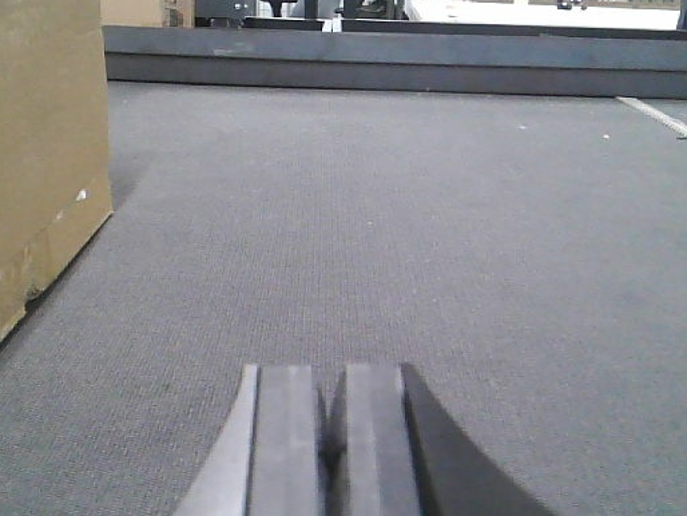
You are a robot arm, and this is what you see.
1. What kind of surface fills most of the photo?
A flat, textured grey surface
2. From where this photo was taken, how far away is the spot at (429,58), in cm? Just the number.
95.4
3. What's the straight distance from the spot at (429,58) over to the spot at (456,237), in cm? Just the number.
51.2
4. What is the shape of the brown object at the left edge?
It is boxy, with flat sides and straight edges.
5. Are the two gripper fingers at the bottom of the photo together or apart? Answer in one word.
Together
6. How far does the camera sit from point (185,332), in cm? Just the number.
38.8
